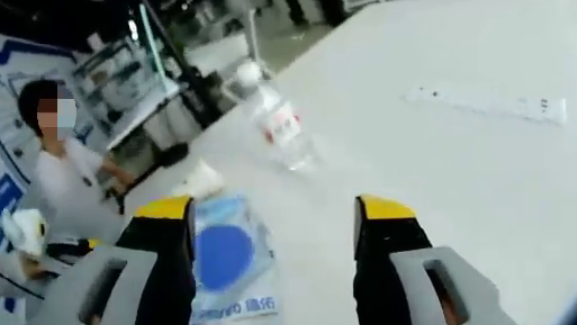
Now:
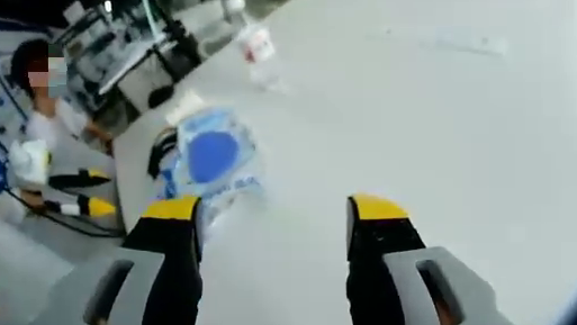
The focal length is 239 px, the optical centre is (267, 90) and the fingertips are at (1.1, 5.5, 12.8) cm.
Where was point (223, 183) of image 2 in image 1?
[233, 301]
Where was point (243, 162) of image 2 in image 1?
[258, 272]
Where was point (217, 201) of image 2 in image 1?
[226, 320]
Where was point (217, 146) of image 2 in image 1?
[229, 244]
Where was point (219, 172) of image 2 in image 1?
[230, 280]
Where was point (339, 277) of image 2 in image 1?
out of view
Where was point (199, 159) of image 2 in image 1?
[209, 257]
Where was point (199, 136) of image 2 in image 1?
[209, 228]
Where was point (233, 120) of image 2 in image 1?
[248, 213]
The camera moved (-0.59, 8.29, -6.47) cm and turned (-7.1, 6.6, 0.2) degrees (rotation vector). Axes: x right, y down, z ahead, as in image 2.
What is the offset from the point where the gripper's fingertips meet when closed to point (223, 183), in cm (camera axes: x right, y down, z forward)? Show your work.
Match in image 1: (233, 301)
Lens distortion: too large to triangulate
Depth ≈ 25.7 cm
Right of the camera ≈ -5.1 cm
Down from the camera ≈ 10.8 cm
Offset = (right, down, depth) - fingertips = (-5.1, 10.8, 25.7) - (1.1, 5.5, 12.8) = (-6.2, 5.3, 12.9) cm
Between the fingers? no
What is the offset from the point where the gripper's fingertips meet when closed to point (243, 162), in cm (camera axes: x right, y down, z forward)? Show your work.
Match in image 1: (258, 272)
Lens distortion: too large to triangulate
Depth ≈ 29.0 cm
Right of the camera ≈ -3.1 cm
Down from the camera ≈ 9.1 cm
Offset = (right, down, depth) - fingertips = (-3.1, 9.1, 29.0) - (1.1, 5.5, 12.8) = (-4.2, 3.6, 16.2) cm
Between the fingers? no
